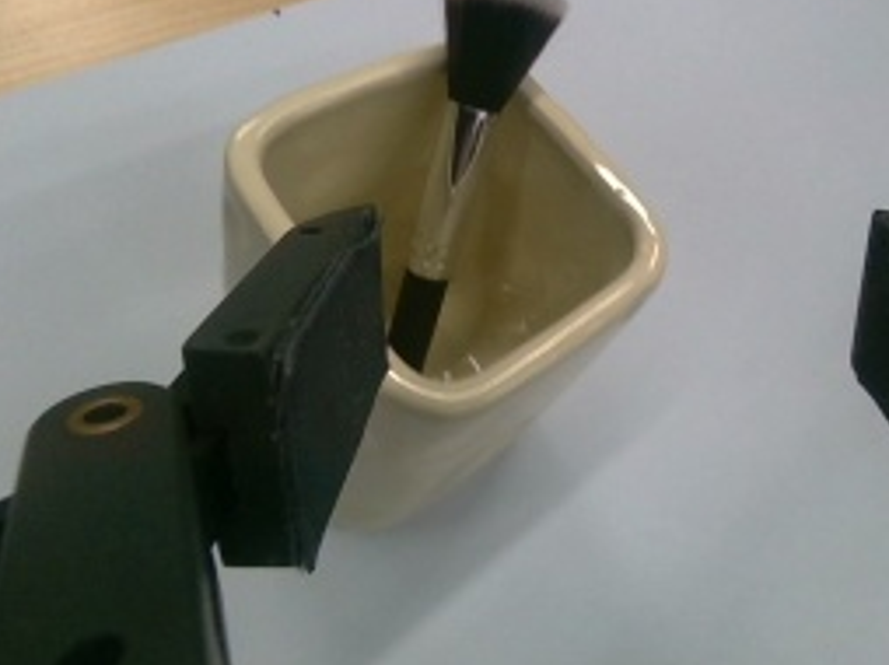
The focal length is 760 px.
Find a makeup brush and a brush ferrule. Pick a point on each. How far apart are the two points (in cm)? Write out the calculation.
Makeup brush: pixel (502, 12), depth: about 17.8 cm
Brush ferrule: pixel (460, 141), depth: about 18.4 cm
Offset across the image: about 3.1 cm
Depth offset = 18.4 - 17.8 = 0.6 cm
Distance = sqrt(offset across the image^2 + depth offset^2) = sqrt(3.1^2 + 0.6^2) = 3.2 cm
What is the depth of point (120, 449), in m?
0.064
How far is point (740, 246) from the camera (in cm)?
34.0
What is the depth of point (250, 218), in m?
0.154
